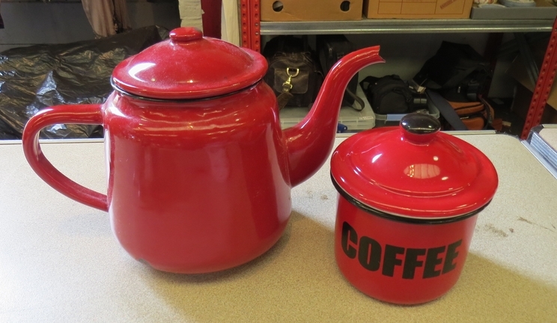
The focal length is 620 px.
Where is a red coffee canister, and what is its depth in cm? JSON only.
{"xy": [407, 208], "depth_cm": 50.6}
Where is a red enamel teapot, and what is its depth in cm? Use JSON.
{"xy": [199, 150], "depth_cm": 52.6}
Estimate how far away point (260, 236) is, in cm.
59.6
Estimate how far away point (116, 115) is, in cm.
54.1
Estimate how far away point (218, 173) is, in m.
0.540
